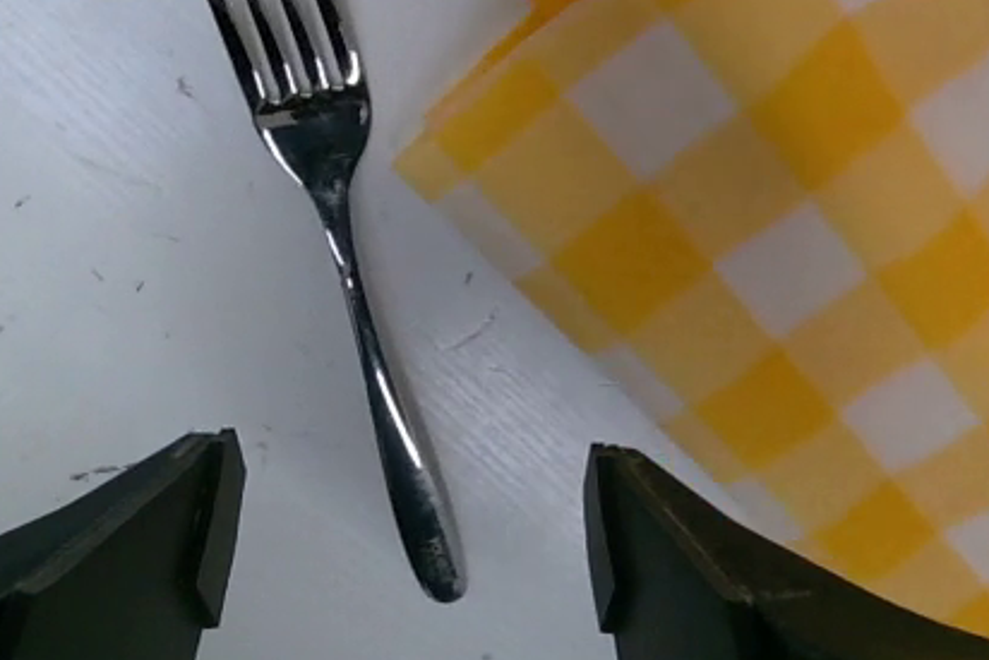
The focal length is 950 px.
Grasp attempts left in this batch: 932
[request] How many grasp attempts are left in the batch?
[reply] 932 grasp attempts
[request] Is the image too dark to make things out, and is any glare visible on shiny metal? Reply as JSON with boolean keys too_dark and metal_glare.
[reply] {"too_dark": false, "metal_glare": true}
[request] Measure the sideways offset of the fork at 330,205 from the jaws.
[reply] Laterally, the fork at 330,205 lies away from the gripper tips by 0.8 inches to the left.
[request] How much approach distance remains between the fingertips and the fork at 330,205?
[reply] Moving straight along its axis, the tool tip reaches the level of the fork at 330,205 after 3.1 inches.
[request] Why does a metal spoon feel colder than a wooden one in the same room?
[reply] Metal conducts heat away from your hand faster than wood does.
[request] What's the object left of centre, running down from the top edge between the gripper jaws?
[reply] A metal fork
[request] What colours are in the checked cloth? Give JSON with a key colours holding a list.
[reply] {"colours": ["yellow", "white"]}
